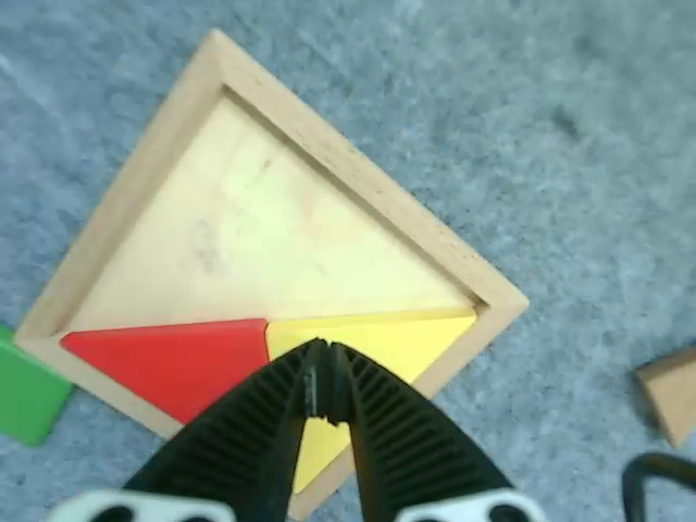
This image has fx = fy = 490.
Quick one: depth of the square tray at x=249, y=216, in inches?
It's about 6 in away.
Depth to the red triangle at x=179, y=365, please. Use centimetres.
Somewhere near 16 cm.
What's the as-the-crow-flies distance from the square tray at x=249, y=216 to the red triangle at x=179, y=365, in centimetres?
Best guess: 6 cm.
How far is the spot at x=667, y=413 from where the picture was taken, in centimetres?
17 cm from the camera.
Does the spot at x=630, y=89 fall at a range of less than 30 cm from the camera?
Yep
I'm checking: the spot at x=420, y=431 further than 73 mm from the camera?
Yep
